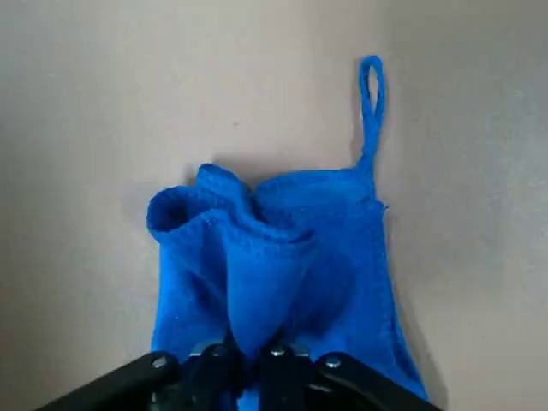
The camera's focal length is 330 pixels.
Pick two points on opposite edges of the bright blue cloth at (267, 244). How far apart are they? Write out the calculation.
Physical size ≈ 10.0 cm
Opposite edges: (160, 258), (383, 229)
Size in the image = √((383 - 160)² + (258 - 229)²) = 225 px
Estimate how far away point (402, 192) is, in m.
0.14
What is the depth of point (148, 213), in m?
0.14
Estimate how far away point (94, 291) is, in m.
0.16
